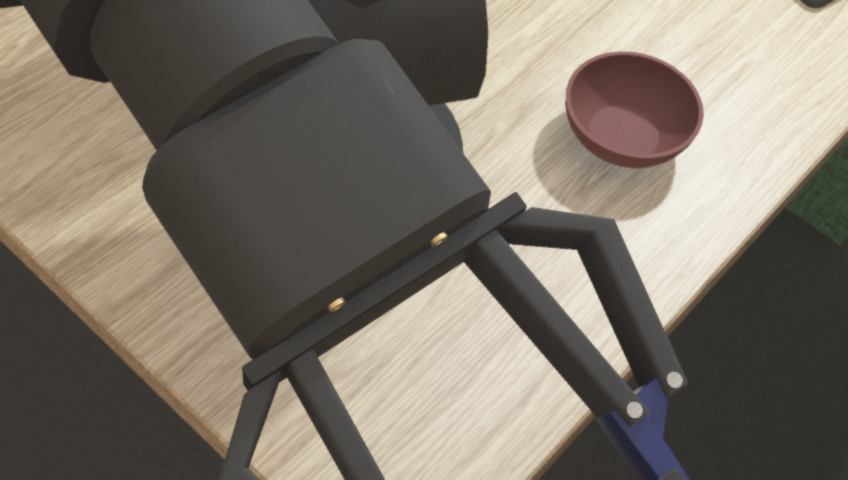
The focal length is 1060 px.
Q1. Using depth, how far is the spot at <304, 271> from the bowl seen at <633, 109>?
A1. About 46.9 cm

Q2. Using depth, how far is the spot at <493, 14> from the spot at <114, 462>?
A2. About 89.1 cm

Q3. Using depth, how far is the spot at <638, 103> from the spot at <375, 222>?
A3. About 45.6 cm

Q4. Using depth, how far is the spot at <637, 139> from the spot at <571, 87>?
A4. About 5.8 cm

